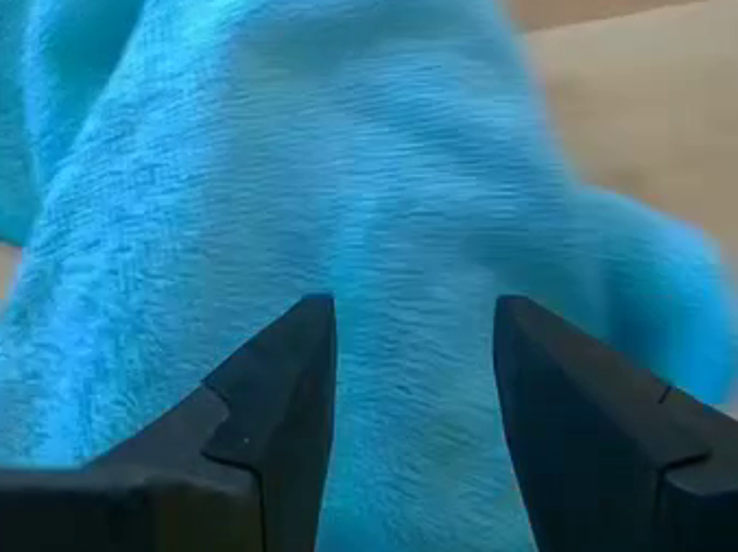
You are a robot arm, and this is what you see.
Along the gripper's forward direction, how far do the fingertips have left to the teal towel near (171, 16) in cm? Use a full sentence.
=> The forward offset of the teal towel near (171, 16) from the gripper's fingertips along the approach axis is 6.1 centimeters.
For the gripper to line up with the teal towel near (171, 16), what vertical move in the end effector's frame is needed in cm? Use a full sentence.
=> Looking through the wrist camera, the vertical separation between the gripper's forward line and the teal towel near (171, 16) is 4.3 centimeters up.
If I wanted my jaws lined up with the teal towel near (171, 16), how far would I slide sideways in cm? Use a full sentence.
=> Taken left-right from the claw, the teal towel near (171, 16) is located 5.1 centimeters to the left.
